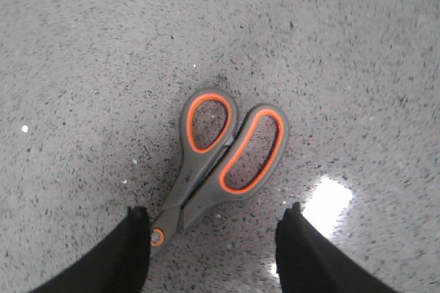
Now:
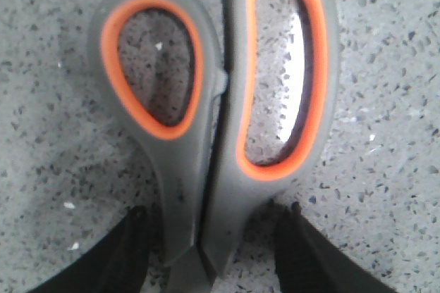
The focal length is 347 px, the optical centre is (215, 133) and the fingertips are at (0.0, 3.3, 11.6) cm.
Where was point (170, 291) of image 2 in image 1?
[156, 223]
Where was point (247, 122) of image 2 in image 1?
[232, 163]
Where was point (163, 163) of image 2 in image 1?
[188, 160]
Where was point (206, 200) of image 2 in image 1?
[197, 188]
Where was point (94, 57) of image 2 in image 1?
[186, 106]
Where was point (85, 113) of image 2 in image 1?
[167, 126]
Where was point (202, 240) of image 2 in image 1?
[185, 206]
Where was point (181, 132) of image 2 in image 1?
[203, 152]
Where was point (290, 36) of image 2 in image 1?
[268, 140]
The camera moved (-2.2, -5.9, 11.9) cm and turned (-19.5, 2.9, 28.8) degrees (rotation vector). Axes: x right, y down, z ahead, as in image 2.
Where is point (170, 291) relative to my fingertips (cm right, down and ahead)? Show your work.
Same point in image 1: (156, 223)
Lens distortion: small
Corrected for the turn = (156, 223) rotated by (19.5, -2.9, -28.8) degrees = (162, 129)
Shift in y = 129 - 291 = -162 px
Pixels from centre = 129 - 133 = -4 px
Depth = (focal length · move down - pixels from centre · move ahead) / shift = (347 · (-5.9) - (-4) · 11.9) / (-162) = (-2047.3 - (-47.6)) / (-162) = -1999.7 / (-162) = 12.3 cm
Right of the camera = (x - centre x) · depth / focal length = (170 - 215) · 12.3 / 347 = -1.6 cm
Down from the camera = (y - centre y) · depth / focal length = (291 - 133) · 12.3 / 347 = 5.6 cm
Offset = (right, down, depth) - fingertips = (-1.6, 5.6, 12.3) - (0.0, 3.3, 11.6) = (-1.6, 2.3, 0.7) cm
Between the fingers? no
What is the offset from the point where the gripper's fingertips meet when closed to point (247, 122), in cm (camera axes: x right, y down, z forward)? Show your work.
Same point in image 1: (232, 163)
Lens distortion: small
Corrected for the turn = (232, 163) rotated by (19.5, -2.9, -28.8) degrees = (198, 40)
Shift in y = 40 - 122 = -82 px
Pixels from centre = 40 - 133 = -93 px
Depth = (focal length · move down - pixels from centre · move ahead) / shift = (347 · (-5.9) - (-93) · 11.9) / (-82) = (-2047.3 - (-1106.7)) / (-82) = -940.6 / (-82) = 11.5 cm
Right of the camera = (x - centre x) · depth / focal length = (247 - 215) · 11.5 / 347 = 1.1 cm
Down from the camera = (y - centre y) · depth / focal length = (122 - 133) · 11.5 / 347 = -0.4 cm
Offset = (right, down, depth) - fingertips = (1.1, -0.4, 11.5) - (0.0, 3.3, 11.6) = (1.1, -3.7, -0.1) cm
Between the fingers? no
